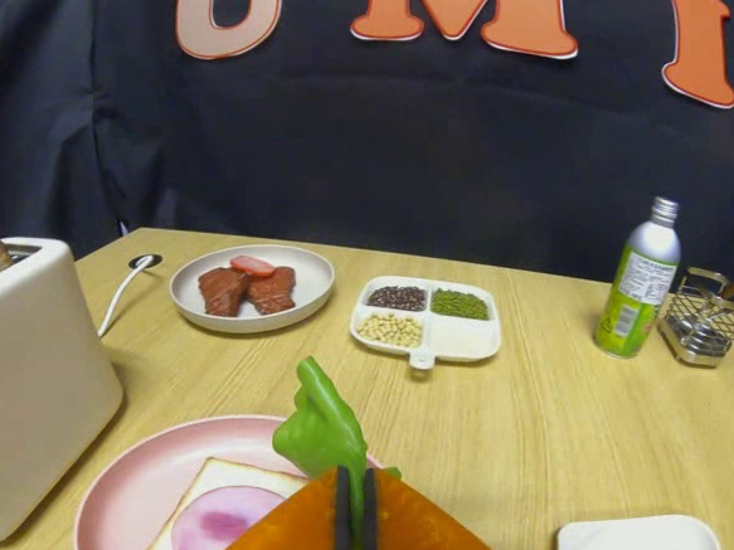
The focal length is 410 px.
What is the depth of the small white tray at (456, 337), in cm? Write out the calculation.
True span ~ 17.4 cm
Opposite edges: (351, 315), (500, 334)
Apparent span = sqrt((500 - 351)**2 + (334 - 315)**2) = 150 px
Depth = focal length * true span / apparent span = 410 * 17.4 / 150 = 47.6 cm
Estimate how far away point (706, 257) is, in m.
0.573
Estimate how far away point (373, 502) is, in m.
0.116
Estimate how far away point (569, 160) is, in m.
0.587
